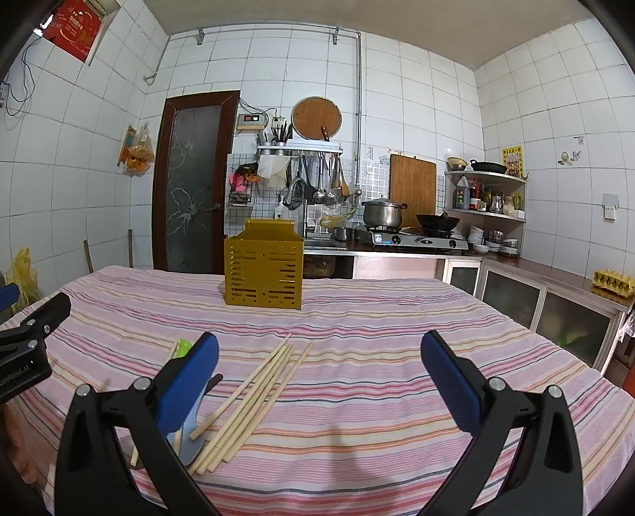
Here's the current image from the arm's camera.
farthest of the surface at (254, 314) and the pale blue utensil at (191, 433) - The surface at (254, 314)
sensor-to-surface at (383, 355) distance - 306 mm
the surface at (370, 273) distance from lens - 1305 mm
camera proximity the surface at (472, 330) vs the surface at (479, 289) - The surface at (472, 330)
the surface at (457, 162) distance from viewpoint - 1697 mm
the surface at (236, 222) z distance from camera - 1690 mm
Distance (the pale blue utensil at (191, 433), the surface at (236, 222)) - 1672 mm
